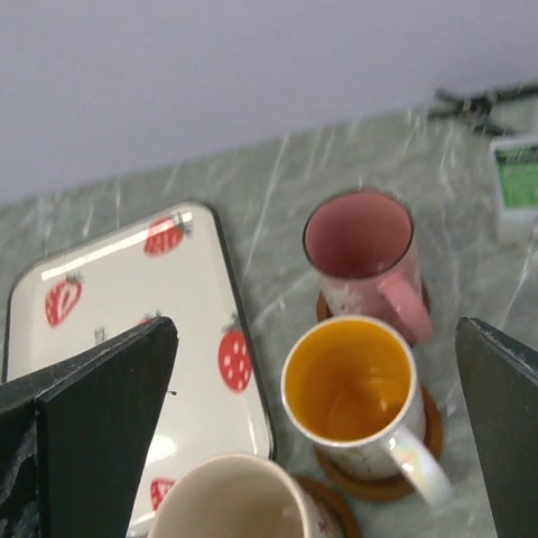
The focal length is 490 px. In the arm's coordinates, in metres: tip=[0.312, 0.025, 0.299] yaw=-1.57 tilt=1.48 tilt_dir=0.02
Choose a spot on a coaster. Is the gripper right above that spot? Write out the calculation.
Coaster: pixel (386, 490)
Spot straight below the gripper: (407, 493)
Error right in the picture ≈ -0.016 m
Error up in the picture ≈ 0.003 m
Picture right, in the arm's axes = (cos(yaw), sin(yaw)) = (cos(-1.57), sin(-1.57)) = (0.001, -1.000)
Picture up, in the arm's axes = (-sin(yaw), cos(yaw)) = (1.000, 0.001)
Move = error right × picture right + error up × picture up = -0.016 × (0.001, -1.000) + 0.003 × (1.000, 0.001) = (0.003, 0.016) m
New position = tip + move = (0.312, 0.025) + (0.003, 0.016) = (0.315, 0.041) m
Distance to move = √(0.003² + 0.016²) = 0.016 m
Lined up (within 0.02 m)? 0.016 < 0.02, so yes
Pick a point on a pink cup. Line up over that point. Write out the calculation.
Pink cup: pixel (359, 243)
Spot straight below the gripper: (407, 493)
Error right in the picture ≈ -0.016 m
Error up in the picture ≈ 0.182 m
Picture right, in the arm's axes = (cos(yaw), sin(yaw)) = (cos(-1.57), sin(-1.57)) = (0.001, -1.000)
Picture up, in the arm's axes = (-sin(yaw), cos(yaw)) = (1.000, 0.001)
Move = error right × picture right + error up × picture up = -0.016 × (0.001, -1.000) + 0.182 × (1.000, 0.001) = (0.182, 0.016) m
New position = tip + move = (0.312, 0.025) + (0.182, 0.016) = (0.494, 0.041) m
Distance to move = √(0.182² + 0.016²) = 0.183 m
Lined up to begin with (within 0.02 m)? 0.183 ≥ 0.02, so no
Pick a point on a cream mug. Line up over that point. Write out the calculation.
Cream mug: pixel (353, 400)
Spot straight below the gripper: (407, 493)
Error right in the picture ≈ -0.038 m
Error up in the picture ≈ 0.072 m
Picture right, in the arm's axes = (cos(yaw), sin(yaw)) = (cos(-1.57), sin(-1.57)) = (0.001, -1.000)
Picture up, in the arm's axes = (-sin(yaw), cos(yaw)) = (1.000, 0.001)
Move = error right × picture right + error up × picture up = -0.038 × (0.001, -1.000) + 0.072 × (1.000, 0.001) = (0.072, 0.038) m
New position = tip + move = (0.312, 0.025) + (0.072, 0.038) = (0.384, 0.063) m
Distance to move = √(0.072² + 0.038²) = 0.081 m
Lined up to begin with (within 0.02 m)? 0.081 ≥ 0.02, so no
